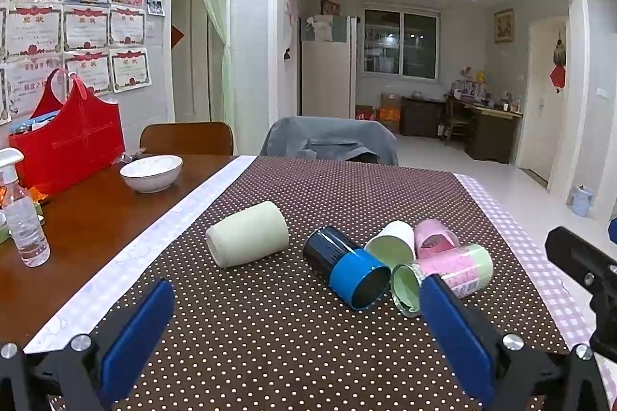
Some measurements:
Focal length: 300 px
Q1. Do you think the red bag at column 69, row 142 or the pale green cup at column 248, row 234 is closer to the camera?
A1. pale green cup

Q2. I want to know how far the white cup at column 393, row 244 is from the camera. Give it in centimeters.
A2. 37.0

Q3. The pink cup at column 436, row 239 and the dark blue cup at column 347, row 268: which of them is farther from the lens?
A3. pink cup

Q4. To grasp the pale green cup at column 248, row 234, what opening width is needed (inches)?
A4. 2.9

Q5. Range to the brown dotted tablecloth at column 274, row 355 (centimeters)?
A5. 27.6

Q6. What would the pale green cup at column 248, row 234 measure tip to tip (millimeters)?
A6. 114

